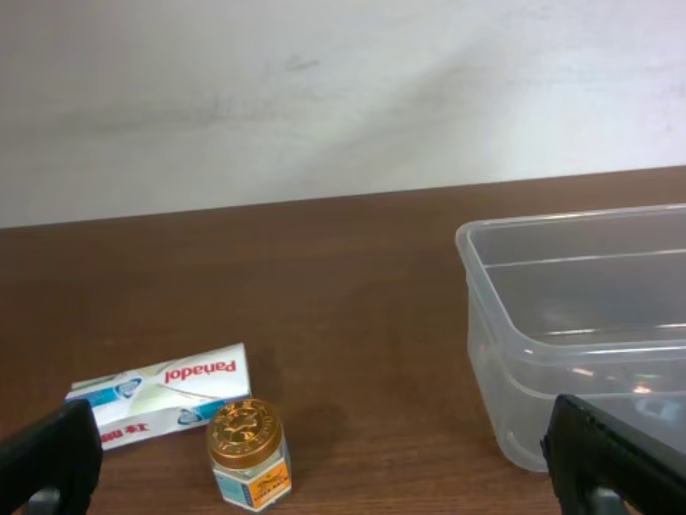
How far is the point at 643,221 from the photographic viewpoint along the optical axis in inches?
11.91

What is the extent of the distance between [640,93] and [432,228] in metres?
0.315

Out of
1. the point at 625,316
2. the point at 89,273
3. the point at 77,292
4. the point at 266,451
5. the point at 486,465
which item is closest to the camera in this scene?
the point at 266,451

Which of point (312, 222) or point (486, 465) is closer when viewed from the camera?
point (486, 465)

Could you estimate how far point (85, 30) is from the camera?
52.6 cm

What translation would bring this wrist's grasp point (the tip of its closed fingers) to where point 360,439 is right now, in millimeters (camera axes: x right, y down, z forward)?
(15, 80, 195)

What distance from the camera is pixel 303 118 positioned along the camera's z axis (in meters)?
0.580

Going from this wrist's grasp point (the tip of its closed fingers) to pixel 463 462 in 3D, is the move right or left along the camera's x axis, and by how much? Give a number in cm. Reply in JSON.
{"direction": "right", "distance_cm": 7.4}

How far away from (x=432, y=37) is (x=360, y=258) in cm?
27.3

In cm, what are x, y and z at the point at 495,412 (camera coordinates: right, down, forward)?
(8.9, 9.1, 27.2)

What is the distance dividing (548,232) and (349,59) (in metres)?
0.350

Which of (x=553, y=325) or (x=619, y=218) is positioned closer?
(x=619, y=218)

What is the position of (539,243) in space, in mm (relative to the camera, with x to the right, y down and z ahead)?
(128, -9, 306)

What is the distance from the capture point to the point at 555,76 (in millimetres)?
562

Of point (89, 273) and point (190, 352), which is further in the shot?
point (89, 273)

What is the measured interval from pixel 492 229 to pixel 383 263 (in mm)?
179

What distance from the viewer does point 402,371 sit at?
340mm

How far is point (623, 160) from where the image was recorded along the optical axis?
615 millimetres

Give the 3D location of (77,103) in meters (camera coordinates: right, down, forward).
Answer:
(-0.331, -0.191, 0.564)

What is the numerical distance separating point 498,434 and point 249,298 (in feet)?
0.833

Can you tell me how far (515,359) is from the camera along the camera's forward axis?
0.715ft

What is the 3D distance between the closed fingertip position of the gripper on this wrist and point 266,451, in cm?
15.8

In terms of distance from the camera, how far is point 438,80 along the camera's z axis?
22.11 inches

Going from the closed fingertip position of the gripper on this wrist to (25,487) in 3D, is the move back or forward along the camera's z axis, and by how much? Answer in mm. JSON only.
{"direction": "back", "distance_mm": 25}

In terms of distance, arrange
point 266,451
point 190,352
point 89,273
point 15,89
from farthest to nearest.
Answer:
point 15,89, point 89,273, point 190,352, point 266,451

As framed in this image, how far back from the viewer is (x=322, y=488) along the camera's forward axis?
0.263 meters

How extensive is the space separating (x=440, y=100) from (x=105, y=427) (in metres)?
0.495
